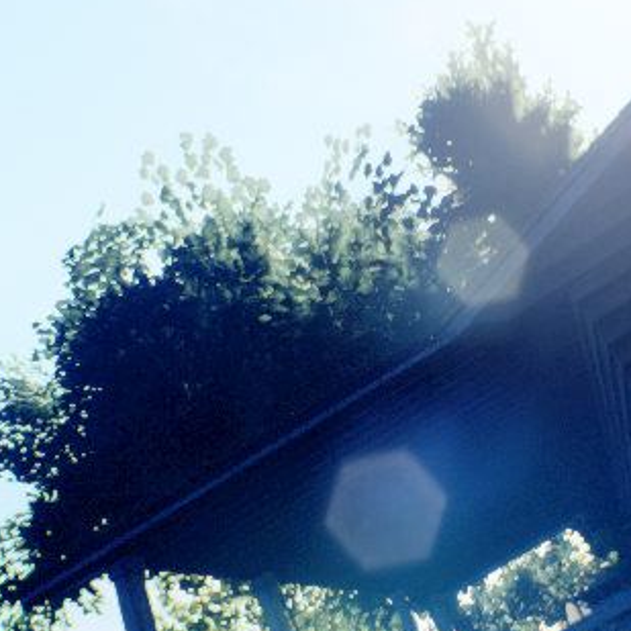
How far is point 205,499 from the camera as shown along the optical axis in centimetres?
588

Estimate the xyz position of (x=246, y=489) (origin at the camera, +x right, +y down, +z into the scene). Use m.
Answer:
(-0.62, 1.66, 6.34)

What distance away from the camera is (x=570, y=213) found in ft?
17.5

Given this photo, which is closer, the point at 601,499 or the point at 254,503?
the point at 254,503

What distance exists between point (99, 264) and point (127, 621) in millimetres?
29364

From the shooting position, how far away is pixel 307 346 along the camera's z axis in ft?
80.4

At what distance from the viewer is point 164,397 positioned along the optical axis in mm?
23686

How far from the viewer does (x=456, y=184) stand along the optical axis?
23.4 metres

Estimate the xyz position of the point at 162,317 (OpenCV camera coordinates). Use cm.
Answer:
(-534, 16, 2550)

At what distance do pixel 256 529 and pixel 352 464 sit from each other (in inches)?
52.7

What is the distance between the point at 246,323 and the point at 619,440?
2180cm

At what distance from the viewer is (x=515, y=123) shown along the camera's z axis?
20.8 m

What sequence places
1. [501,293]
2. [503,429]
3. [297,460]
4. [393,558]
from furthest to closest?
[393,558], [503,429], [297,460], [501,293]

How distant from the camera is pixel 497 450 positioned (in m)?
8.29

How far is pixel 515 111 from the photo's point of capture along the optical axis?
824 inches

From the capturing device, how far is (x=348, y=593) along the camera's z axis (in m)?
37.8

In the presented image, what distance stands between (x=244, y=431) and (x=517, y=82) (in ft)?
49.7

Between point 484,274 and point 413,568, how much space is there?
8.09 meters

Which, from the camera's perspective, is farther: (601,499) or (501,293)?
(601,499)

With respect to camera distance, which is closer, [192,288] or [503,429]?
[503,429]

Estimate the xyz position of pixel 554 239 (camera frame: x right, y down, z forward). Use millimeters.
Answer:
(2179, -692, 5712)

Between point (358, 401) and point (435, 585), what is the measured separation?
994cm

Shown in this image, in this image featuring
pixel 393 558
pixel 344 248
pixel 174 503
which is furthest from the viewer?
pixel 344 248
